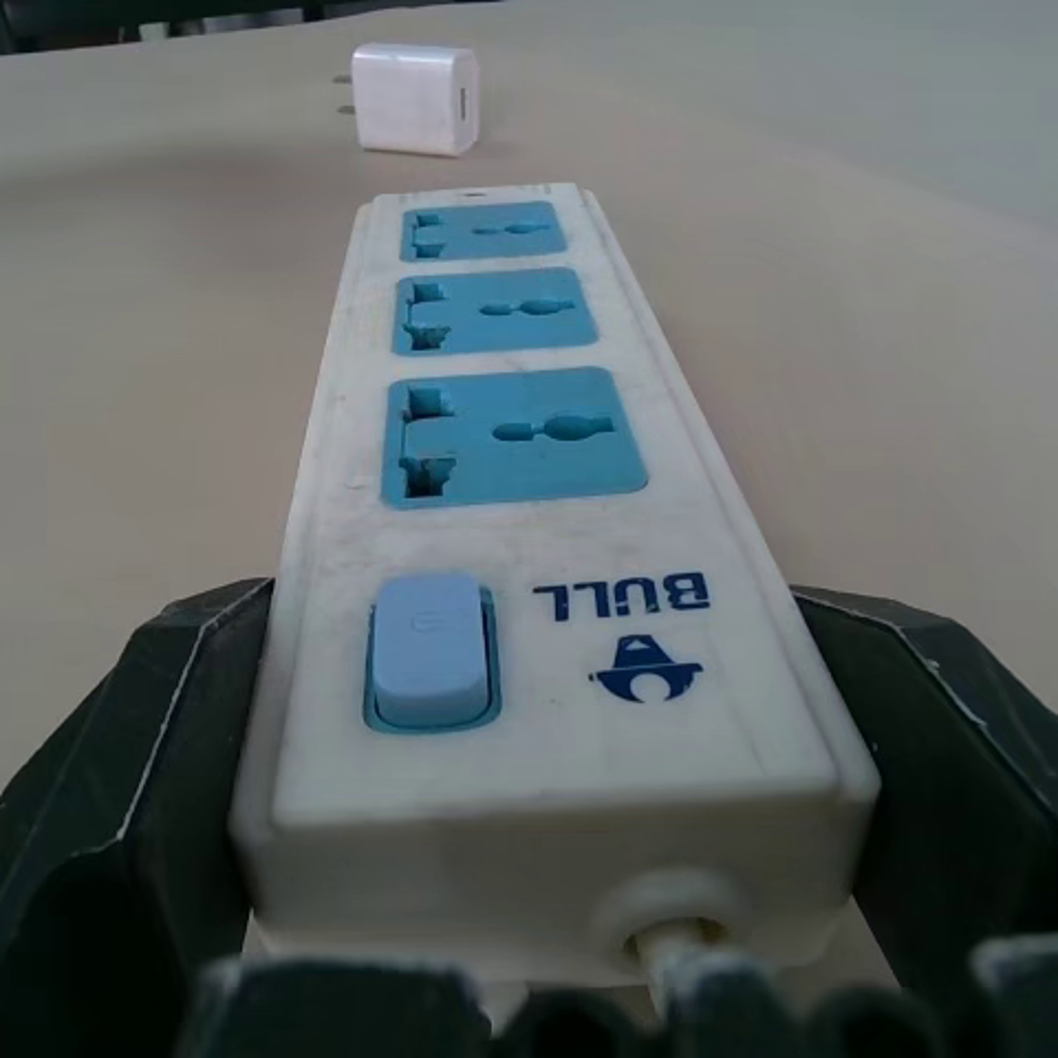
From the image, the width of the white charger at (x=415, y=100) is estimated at 5.1 centimetres.
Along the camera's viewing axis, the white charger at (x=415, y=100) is 33.9 centimetres out.
